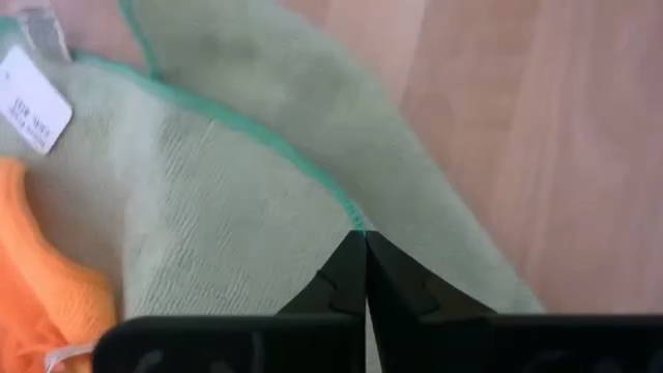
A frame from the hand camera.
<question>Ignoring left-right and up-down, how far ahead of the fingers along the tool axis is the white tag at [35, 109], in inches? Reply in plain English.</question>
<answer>Depth-wise, along the approach, the white tag at [35, 109] lies in front of the fingers by 3.4 inches.</answer>
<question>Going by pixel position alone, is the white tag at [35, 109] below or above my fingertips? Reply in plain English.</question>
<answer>In the camera image, the white tag at [35, 109] is above the fingertips.</answer>
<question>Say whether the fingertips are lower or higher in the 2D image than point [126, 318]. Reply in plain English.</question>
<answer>In the 2D image, the fingertips appear higher than point [126, 318].</answer>
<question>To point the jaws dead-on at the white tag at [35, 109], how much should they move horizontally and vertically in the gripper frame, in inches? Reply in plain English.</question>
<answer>The in-plane displacement from the gripper axis to the white tag at [35, 109] amounts to 6.8 inches left and 1.4 inches up.</answer>
